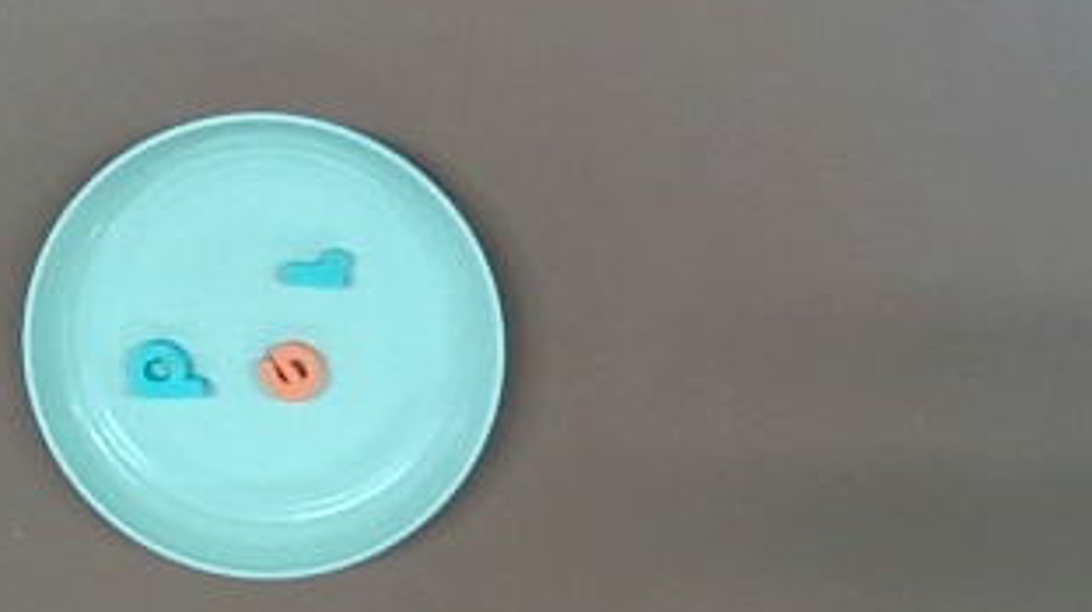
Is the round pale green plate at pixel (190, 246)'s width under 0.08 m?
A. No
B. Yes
A
